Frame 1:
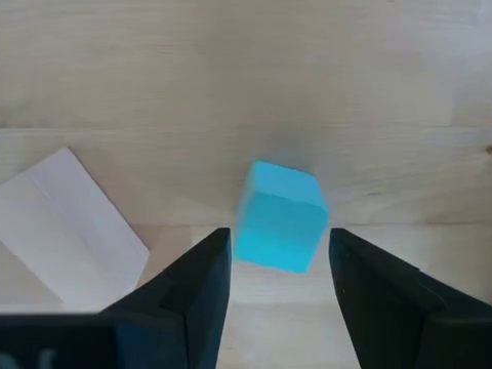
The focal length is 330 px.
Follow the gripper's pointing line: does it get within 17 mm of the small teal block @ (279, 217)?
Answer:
Yes.
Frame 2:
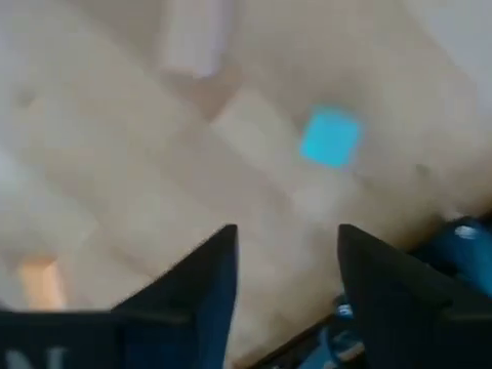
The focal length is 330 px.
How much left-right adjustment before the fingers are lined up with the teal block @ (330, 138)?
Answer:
39 mm right.
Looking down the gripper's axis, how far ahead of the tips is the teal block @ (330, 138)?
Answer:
~130 mm.
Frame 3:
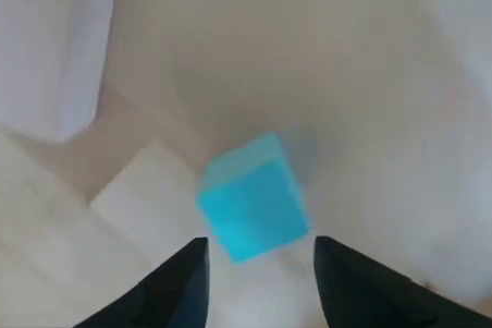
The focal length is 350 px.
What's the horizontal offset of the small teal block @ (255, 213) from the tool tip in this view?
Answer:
3 mm left.
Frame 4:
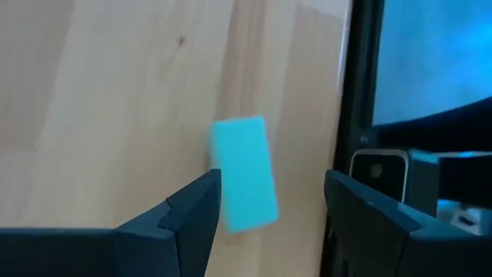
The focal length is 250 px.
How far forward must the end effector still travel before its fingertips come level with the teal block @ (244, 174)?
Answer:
~41 mm.
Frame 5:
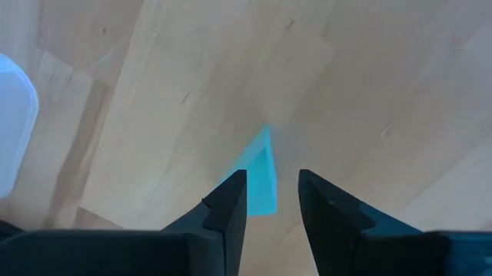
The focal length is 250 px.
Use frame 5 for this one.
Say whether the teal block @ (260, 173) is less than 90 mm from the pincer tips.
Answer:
Yes.
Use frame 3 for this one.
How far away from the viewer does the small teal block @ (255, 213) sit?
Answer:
~107 mm.
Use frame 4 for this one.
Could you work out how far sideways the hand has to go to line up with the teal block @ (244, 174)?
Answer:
12 mm left.
